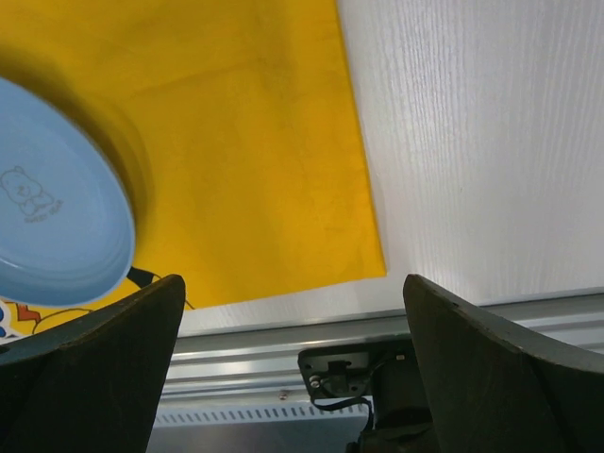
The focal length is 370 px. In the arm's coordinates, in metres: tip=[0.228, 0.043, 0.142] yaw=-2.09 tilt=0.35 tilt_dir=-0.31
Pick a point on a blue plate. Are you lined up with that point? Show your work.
Blue plate: at (66, 221)
Where the gripper would land: (309, 165)
Offset right in the image ≈ -0.198 m
Offset up in the image ≈ -0.054 m
Image right, in the arm's axes = (cos(yaw), sin(yaw)) = (cos(-2.09), sin(-2.09)) = (-0.496, -0.868)
Image up, in the arm's axes = (-sin(yaw), cos(yaw)) = (0.868, -0.496)
Move = offset right × image right + offset up × image up = -0.198 × (-0.496, -0.868) + (-0.054) × (0.868, -0.496) = (0.051, 0.199) m
Goal = tip + move = (0.228, 0.043) + (0.051, 0.199) = (0.279, 0.242) m
Distance to move = √(0.051² + 0.199²) = 0.205 m
Lined up (within 0.02 m)? 0.205 ≥ 0.02, so no
